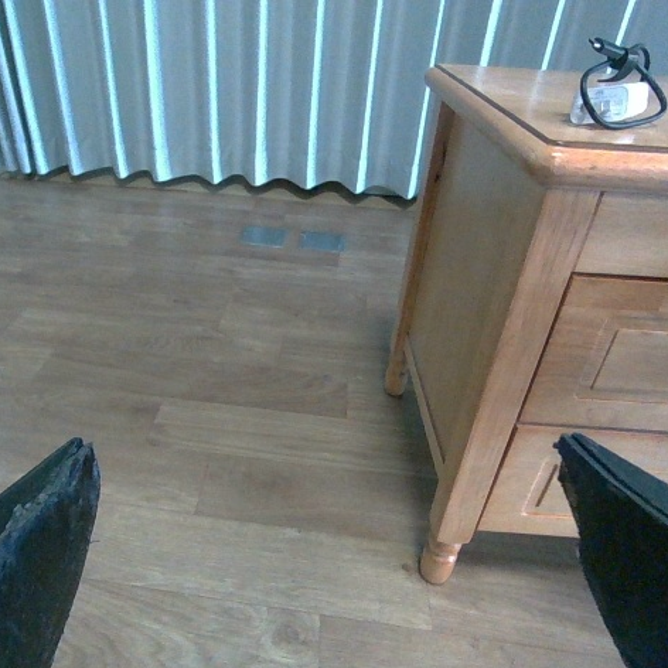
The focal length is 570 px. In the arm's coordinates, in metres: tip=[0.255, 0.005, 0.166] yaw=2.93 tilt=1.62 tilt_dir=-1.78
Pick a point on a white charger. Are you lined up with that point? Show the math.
White charger: at (616, 104)
Spot straight below the gripper: below the picture
Gap right in the picture ~ 0.245 m
Gap up in the picture ~ 0.358 m
Picture right, in the arm's axes = (cos(yaw), sin(yaw)) = (cos(2.93), sin(2.93)) = (-0.978, 0.210)
Picture up, in the arm's axes = (-sin(yaw), cos(yaw)) = (-0.210, -0.978)
Move = gap right * picture right + gap up * picture up = 0.245 * (-0.978, 0.210) + 0.358 * (-0.210, -0.978) = (-0.315, -0.299) m
Target = tip + move = (0.255, 0.005) + (-0.315, -0.299) = (-0.060, -0.294) m
Distance to move = sqrt((-0.315)**2 + (-0.299)**2) = 0.434 m
Lined up (within 0.02 m)? 0.434 >= 0.02, so no
